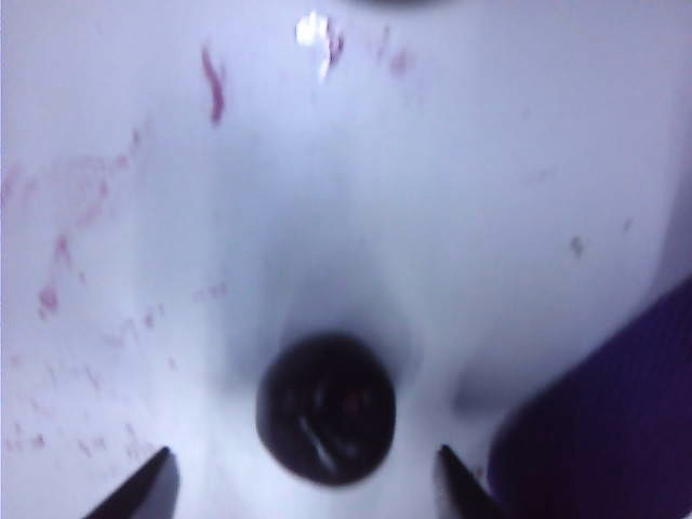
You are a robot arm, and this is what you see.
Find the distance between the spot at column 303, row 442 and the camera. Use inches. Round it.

From the viewpoint of this photo, the spot at column 303, row 442 is 4 inches away.

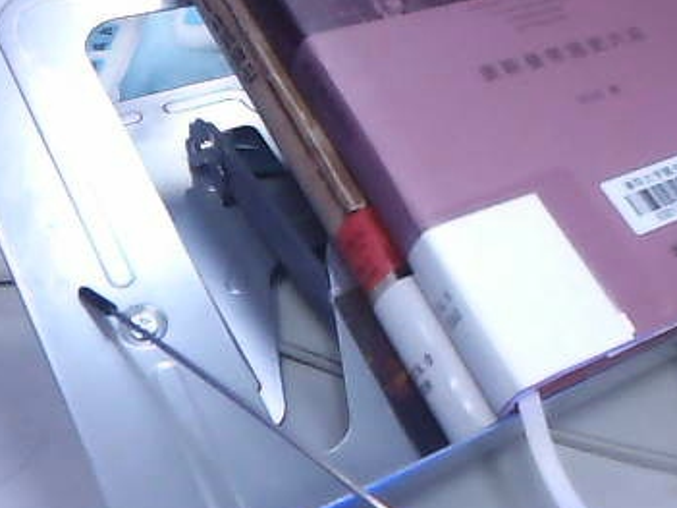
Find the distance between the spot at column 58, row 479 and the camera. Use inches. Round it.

From the viewpoint of this photo, the spot at column 58, row 479 is 11 inches away.

